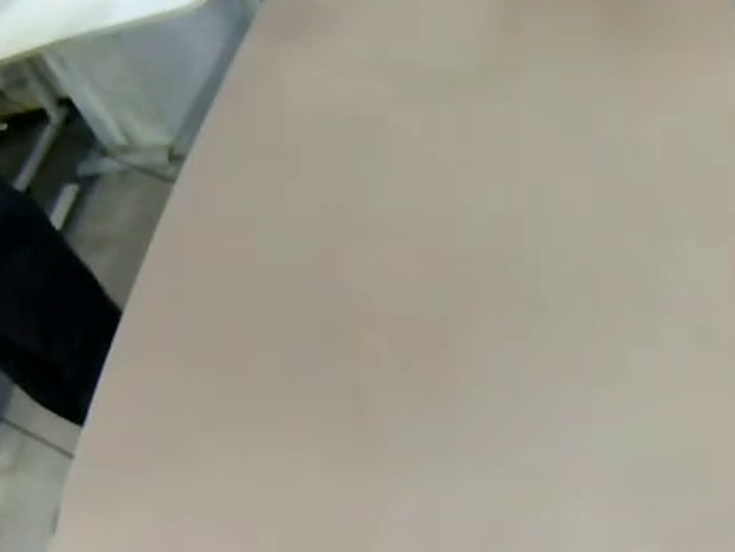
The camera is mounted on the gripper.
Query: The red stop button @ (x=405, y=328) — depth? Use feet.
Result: no red stop button in view
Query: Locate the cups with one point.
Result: cups not visible
Query: I'd like the distance from the camera to point (x=403, y=73). Use feet.
Result: approximately 2.8 feet
